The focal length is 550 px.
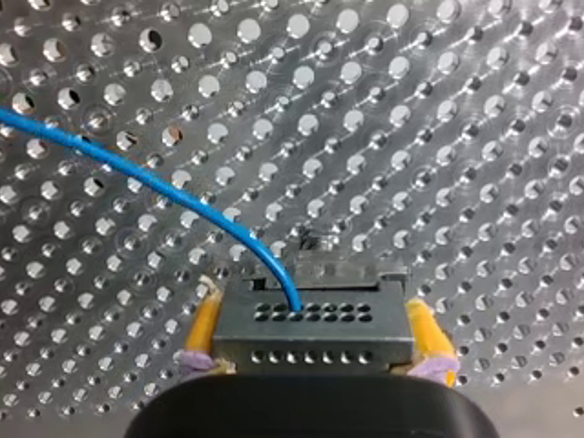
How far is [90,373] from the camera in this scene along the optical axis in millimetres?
299

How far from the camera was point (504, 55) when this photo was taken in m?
0.225

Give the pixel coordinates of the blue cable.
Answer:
(146, 179)

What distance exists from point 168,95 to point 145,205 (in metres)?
0.053

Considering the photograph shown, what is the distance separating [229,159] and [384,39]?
8.3 centimetres

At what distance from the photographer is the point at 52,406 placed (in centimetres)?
31.0

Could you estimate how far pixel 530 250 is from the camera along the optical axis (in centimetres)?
26.2

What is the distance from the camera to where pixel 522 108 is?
23.4 cm

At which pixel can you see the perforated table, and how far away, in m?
(511,137), 0.239 m

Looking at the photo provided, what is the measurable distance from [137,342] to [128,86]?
0.435 feet

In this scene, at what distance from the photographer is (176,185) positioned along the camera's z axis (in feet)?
0.827

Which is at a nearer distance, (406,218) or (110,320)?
(406,218)

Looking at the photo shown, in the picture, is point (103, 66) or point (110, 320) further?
point (110, 320)

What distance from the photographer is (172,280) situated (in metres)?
0.274

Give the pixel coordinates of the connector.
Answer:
(312, 322)

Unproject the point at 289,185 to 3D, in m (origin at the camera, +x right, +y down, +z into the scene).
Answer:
(-0.001, -0.015, 0.252)

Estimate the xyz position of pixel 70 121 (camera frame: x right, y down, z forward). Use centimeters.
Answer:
(-9.5, -4.2, 24.2)

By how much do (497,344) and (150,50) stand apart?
0.220 meters

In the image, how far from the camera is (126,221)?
0.856 ft
